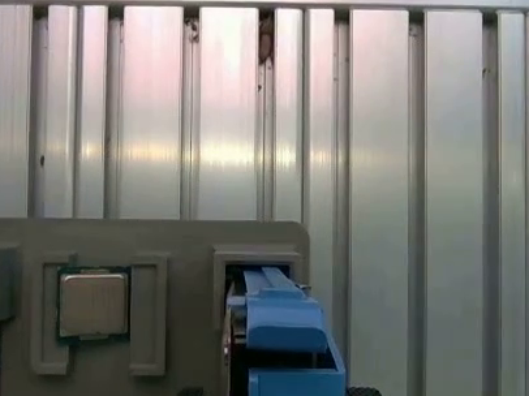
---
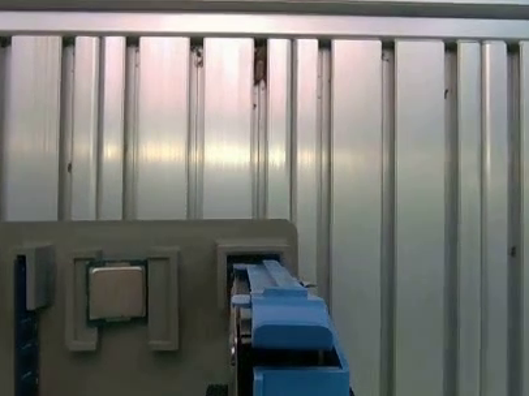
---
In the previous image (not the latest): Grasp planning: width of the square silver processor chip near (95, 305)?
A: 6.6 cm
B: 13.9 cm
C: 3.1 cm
C
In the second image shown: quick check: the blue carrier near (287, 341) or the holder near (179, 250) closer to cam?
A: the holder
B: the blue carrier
B
